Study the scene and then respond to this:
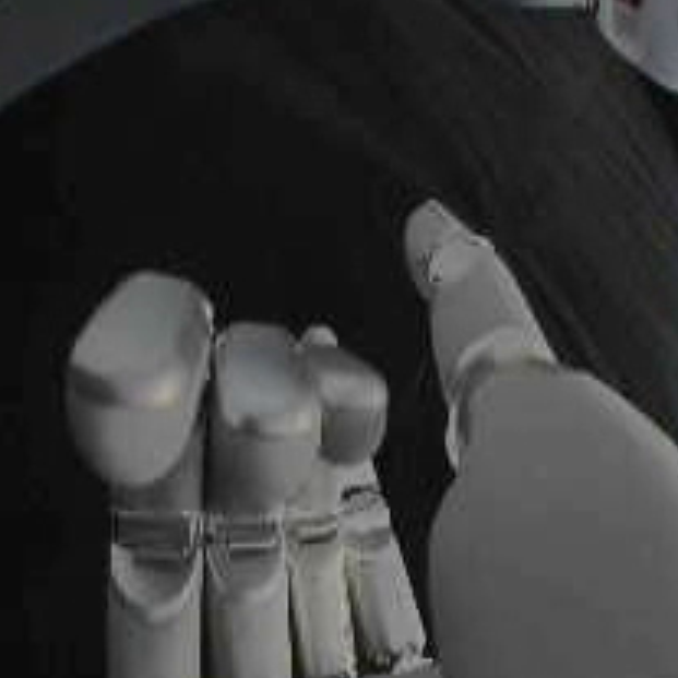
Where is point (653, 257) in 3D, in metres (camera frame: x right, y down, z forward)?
(1.163, -0.286, 1.382)

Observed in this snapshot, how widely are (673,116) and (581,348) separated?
80.86 inches

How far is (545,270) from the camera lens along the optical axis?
0.999 m

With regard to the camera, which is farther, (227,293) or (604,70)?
(604,70)

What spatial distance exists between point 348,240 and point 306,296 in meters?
0.126

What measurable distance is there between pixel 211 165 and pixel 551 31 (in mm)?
1522

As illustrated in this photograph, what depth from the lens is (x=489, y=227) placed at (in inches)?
36.93

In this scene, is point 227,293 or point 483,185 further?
point 483,185

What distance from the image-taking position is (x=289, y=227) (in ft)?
2.327

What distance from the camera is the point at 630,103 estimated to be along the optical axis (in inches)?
69.38

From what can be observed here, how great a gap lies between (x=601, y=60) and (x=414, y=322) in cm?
177.4

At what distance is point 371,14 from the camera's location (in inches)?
38.17

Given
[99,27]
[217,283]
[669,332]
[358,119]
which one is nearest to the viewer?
[99,27]

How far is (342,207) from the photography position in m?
0.768

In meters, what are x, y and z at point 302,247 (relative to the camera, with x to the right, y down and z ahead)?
(-0.059, -0.117, 0.709)

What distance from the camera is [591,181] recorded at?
1274 millimetres

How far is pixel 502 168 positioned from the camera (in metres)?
1.034

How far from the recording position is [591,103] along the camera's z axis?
1.474 metres

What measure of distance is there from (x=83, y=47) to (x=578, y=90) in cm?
172.6

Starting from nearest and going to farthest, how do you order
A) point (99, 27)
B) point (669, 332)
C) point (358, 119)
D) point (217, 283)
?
1. point (99, 27)
2. point (217, 283)
3. point (358, 119)
4. point (669, 332)

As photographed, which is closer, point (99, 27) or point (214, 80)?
point (99, 27)

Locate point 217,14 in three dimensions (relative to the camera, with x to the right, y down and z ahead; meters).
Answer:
(-0.243, -0.488, 0.762)

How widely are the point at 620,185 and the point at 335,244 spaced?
1278 millimetres
